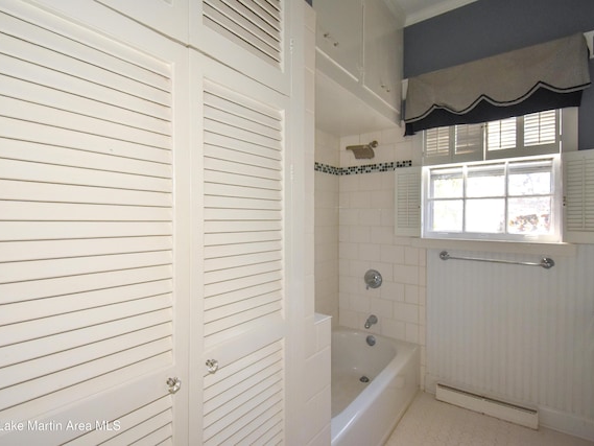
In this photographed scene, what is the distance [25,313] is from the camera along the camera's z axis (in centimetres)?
52

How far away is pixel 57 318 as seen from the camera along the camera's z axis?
560mm

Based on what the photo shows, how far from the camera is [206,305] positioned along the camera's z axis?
0.82 m

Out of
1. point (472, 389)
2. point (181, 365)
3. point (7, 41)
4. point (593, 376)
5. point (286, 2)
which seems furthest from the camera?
point (472, 389)

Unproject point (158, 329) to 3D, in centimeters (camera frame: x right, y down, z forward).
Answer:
(-33, 25, 71)

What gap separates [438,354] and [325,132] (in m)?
1.98

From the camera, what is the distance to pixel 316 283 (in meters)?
2.52

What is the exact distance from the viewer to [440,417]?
6.88 ft

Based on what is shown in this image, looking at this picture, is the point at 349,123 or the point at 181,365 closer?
the point at 181,365

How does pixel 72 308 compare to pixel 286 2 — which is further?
pixel 286 2

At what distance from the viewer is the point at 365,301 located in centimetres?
266

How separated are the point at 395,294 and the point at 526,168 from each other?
1.28 m

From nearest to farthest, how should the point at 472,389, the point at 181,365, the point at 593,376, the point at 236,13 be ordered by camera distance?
the point at 181,365 → the point at 236,13 → the point at 593,376 → the point at 472,389

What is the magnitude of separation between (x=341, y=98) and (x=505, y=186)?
4.32 ft

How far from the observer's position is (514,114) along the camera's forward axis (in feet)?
6.51

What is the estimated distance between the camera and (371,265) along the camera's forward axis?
264 cm

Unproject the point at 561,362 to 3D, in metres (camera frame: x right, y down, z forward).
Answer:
(1.66, 0.88, 1.95)

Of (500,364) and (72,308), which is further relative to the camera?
(500,364)

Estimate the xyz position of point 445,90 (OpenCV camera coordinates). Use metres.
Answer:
(1.05, -0.94, 2.18)

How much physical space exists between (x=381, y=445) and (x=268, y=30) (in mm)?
2230

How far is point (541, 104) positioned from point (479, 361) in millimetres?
1755

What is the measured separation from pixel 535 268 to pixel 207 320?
7.09 feet

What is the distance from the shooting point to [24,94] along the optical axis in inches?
20.3
